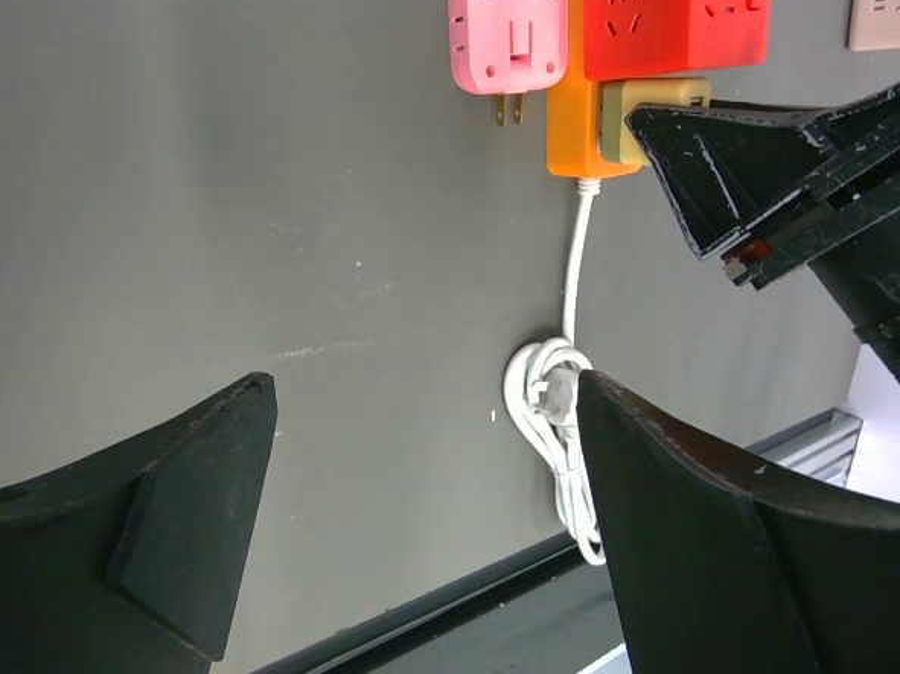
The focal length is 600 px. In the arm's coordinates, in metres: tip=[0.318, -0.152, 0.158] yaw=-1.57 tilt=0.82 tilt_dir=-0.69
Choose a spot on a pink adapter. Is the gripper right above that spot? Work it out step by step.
Pink adapter: at (509, 8)
Where the gripper would land: (246, 283)
Offset right in the picture ≈ 0.132 m
Offset up in the picture ≈ 0.122 m
Picture right, in the arm's axes = (cos(yaw), sin(yaw)) = (cos(-1.57), sin(-1.57)) = (0.001, -1.000)
Picture up, in the arm's axes = (-sin(yaw), cos(yaw)) = (1.000, 0.001)
Move = offset right × picture right + offset up × picture up = 0.132 × (0.001, -1.000) + 0.122 × (1.000, 0.001) = (0.122, -0.132) m
New position = tip + move = (0.318, -0.152) + (0.122, -0.132) = (0.440, -0.284) m
Length of the move = √(0.122² + (-0.132)²) = 0.180 m
Lined up (within 0.02 m)? 0.180 ≥ 0.02, so no
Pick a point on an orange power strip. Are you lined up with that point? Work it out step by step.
Orange power strip: at (576, 96)
Where the gripper would land: (246, 283)
Offset right in the picture ≈ 0.176 m
Offset up in the picture ≈ 0.082 m
Picture right, in the arm's axes = (cos(yaw), sin(yaw)) = (cos(-1.57), sin(-1.57)) = (0.001, -1.000)
Picture up, in the arm's axes = (-sin(yaw), cos(yaw)) = (1.000, 0.001)
Move = offset right × picture right + offset up × picture up = 0.176 × (0.001, -1.000) + 0.082 × (1.000, 0.001) = (0.082, -0.176) m
New position = tip + move = (0.318, -0.152) + (0.082, -0.176) = (0.400, -0.328) m
Length of the move = √(0.082² + (-0.176)²) = 0.194 m
Lined up (within 0.02 m)? 0.194 ≥ 0.02, so no
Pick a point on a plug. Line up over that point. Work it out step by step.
Plug: at (681, 92)
Where the gripper would land: (246, 283)
Offset right in the picture ≈ 0.186 m
Offset up in the picture ≈ 0.081 m
Picture right, in the arm's axes = (cos(yaw), sin(yaw)) = (cos(-1.57), sin(-1.57)) = (0.001, -1.000)
Picture up, in the arm's axes = (-sin(yaw), cos(yaw)) = (1.000, 0.001)
Move = offset right × picture right + offset up × picture up = 0.186 × (0.001, -1.000) + 0.081 × (1.000, 0.001) = (0.081, -0.186) m
New position = tip + move = (0.318, -0.152) + (0.081, -0.186) = (0.399, -0.338) m
Length of the move = √(0.081² + (-0.186)²) = 0.203 m
Lined up before moving (within 0.02 m)? 0.203 ≥ 0.02, so no
